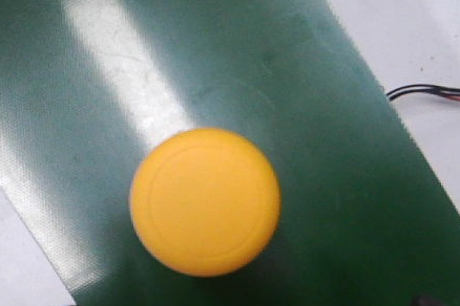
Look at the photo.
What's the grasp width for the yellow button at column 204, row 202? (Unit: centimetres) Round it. 3 cm
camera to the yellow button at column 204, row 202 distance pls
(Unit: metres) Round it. 0.12 m
